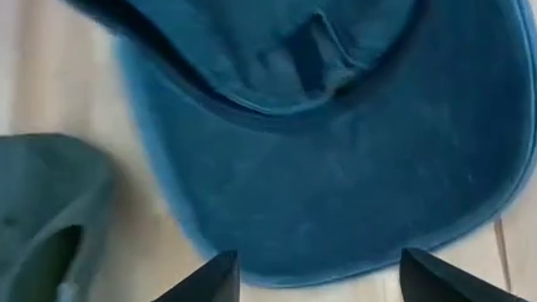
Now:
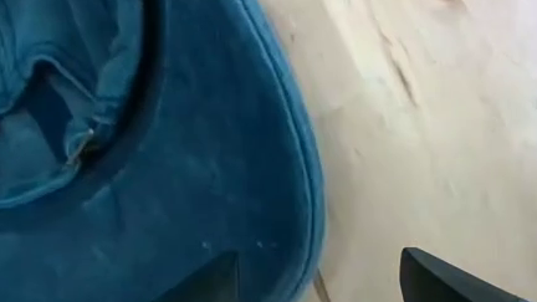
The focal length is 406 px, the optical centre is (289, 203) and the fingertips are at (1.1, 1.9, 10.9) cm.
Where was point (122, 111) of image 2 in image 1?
[379, 61]
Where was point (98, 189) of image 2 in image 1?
[342, 114]
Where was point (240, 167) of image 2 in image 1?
[469, 118]
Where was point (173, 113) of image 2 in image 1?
[419, 69]
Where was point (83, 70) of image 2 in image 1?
[337, 24]
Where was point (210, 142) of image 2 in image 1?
[448, 95]
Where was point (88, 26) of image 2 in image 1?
out of view
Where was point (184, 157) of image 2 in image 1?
[421, 103]
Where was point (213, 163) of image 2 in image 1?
[445, 111]
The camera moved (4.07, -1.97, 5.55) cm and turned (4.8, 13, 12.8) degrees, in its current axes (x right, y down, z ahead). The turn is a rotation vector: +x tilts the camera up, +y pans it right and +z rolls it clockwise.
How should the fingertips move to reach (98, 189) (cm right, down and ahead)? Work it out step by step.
Same point in image 1: (342, 114)
Lens distortion: small
With the camera's turn undone = (342, 114) rotated by (-4.8, -13, -12.8) degrees = (233, 150)
Parallax in x = 233 - 98 = 135 px
Pixels from centre = 233 - 289 = -56 px
Depth = (focal length * move right - pixels from centre * move ahead) / parallax = (406 * 4.07 - (-56) * 5.55) / 135 = (1652.42 - (-310.8)) / 135 = 1963.22 / 135 = 14.5 cm
Right of the camera = (x - centre x) * depth / focal length = (98 - 289) * 14.5 / 406 = -6.8 cm
Down from the camera = (y - centre y) * depth / focal length = (189 - 203) * 14.5 / 406 = -0.5 cm
From the fingertips = (right, down, depth) - fingertips = (-6.8, -0.5, 14.5) - (1.1, 1.9, 10.9) = (-7.9, -2.4, 3.6) cm
Would the fingertips close on that exact spot? no
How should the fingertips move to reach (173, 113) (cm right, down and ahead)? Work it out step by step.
Same point in image 1: (419, 69)
Lens distortion: small
With the camera's turn undone = (419, 69) rotated by (-4.8, -13, -12.8) degrees = (295, 96)
Parallax in x = 295 - 173 = 122 px
Pixels from centre = 295 - 289 = 6 px
Depth = (focal length * move right - pixels from centre * move ahead) / parallax = (406 * 4.07 - 6 * 5.55) / 122 = (1652.42 - 33.3) / 122 = 1619.12 / 122 = 13.3 cm
Right of the camera = (x - centre x) * depth / focal length = (173 - 289) * 13.3 / 406 = -3.8 cm
Down from the camera = (y - centre y) * depth / focal length = (113 - 203) * 13.3 / 406 = -2.9 cm
From the fingertips = (right, down, depth) - fingertips = (-3.8, -2.9, 13.3) - (1.1, 1.9, 10.9) = (-4.9, -4.8, 2.4) cm
Would the fingertips close on that exact spot? no
